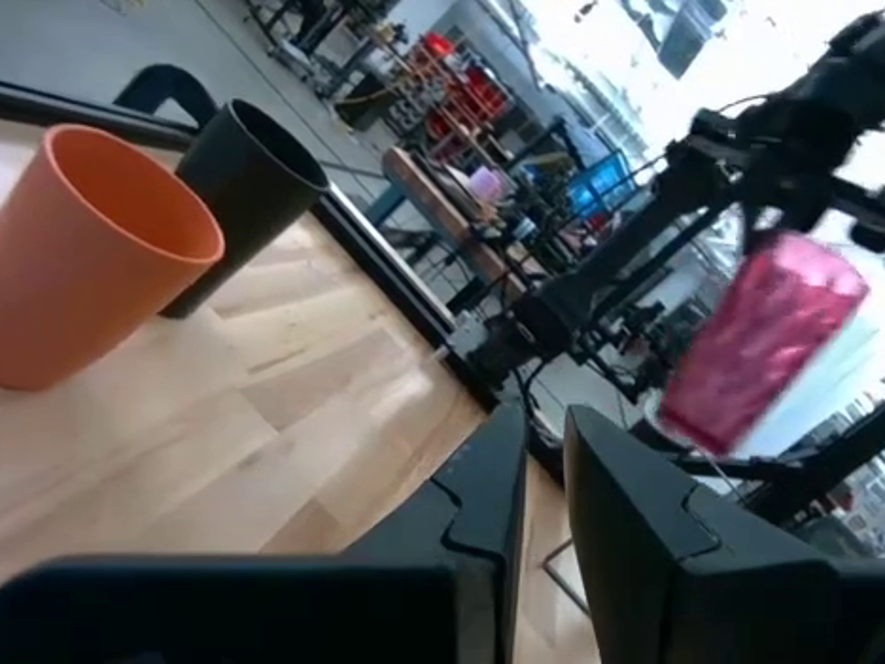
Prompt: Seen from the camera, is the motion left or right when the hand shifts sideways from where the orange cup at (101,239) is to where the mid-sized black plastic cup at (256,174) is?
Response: Right.

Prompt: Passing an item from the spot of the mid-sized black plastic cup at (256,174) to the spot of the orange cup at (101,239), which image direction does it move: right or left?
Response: Left.

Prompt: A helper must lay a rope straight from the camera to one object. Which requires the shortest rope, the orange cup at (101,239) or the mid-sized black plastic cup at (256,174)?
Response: The orange cup.

